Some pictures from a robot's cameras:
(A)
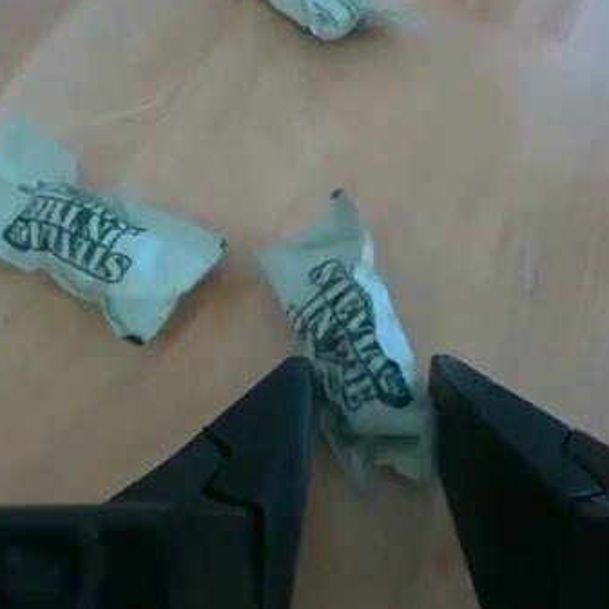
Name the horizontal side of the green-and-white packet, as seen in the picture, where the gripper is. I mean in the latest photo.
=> right
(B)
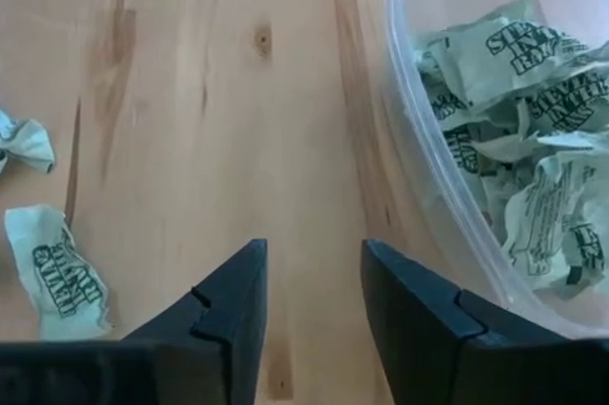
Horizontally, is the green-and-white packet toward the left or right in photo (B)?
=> left
